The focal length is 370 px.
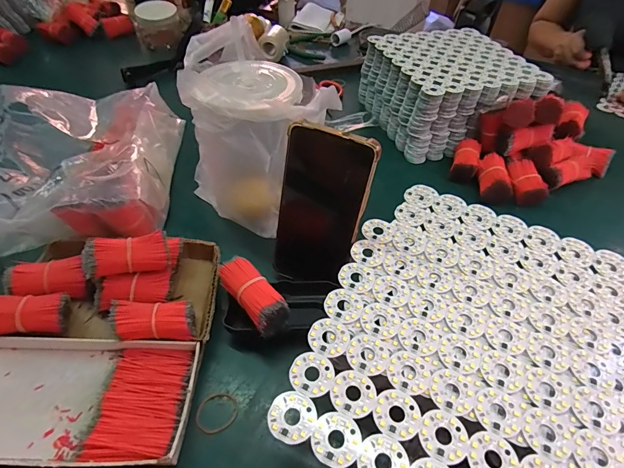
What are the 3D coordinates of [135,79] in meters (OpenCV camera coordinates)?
(-0.314, -0.276, 0.653)

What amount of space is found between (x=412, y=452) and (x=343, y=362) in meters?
0.07

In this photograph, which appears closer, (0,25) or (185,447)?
(185,447)

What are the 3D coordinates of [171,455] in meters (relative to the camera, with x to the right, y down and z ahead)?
(-0.102, 0.161, 0.267)

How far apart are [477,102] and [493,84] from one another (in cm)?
3.1

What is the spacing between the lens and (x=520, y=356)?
275mm

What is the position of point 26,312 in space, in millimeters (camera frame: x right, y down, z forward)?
(-245, 67, 315)

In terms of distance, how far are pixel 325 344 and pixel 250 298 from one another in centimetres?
8.1

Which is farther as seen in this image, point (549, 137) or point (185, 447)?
point (549, 137)

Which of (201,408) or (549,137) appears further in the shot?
(549,137)

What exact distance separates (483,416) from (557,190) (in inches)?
15.76

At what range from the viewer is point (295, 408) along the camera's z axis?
24.1cm

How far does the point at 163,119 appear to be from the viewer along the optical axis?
0.53m

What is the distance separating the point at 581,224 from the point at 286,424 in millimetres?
463

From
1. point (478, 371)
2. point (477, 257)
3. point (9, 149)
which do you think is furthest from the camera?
point (9, 149)

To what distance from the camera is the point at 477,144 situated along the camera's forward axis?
20.95 inches

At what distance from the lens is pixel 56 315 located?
32.0 cm

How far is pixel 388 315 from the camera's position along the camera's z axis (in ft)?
0.96

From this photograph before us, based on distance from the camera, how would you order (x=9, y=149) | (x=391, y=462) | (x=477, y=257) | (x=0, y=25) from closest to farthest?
(x=391, y=462) < (x=477, y=257) < (x=9, y=149) < (x=0, y=25)

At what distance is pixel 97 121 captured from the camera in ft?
1.66

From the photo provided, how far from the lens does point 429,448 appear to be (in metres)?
0.23

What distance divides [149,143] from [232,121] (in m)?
0.20

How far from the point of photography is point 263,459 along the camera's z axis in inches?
11.13
